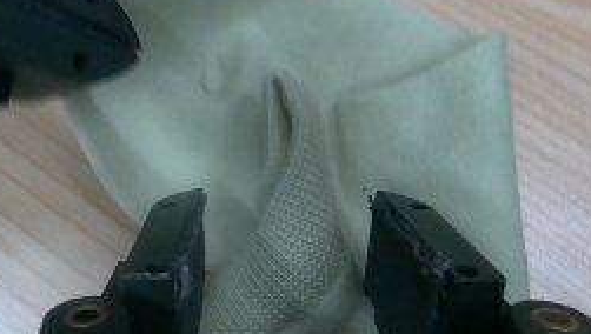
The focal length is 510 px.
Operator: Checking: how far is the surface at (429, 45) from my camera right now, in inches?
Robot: 4.7 in
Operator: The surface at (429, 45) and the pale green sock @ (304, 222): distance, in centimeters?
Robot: 5.0 cm
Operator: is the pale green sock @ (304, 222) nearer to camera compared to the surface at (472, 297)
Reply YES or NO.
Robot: NO
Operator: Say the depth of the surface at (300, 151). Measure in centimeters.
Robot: 10.4 cm
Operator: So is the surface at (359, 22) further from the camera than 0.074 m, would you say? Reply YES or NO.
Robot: YES
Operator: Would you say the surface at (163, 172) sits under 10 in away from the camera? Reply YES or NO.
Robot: YES
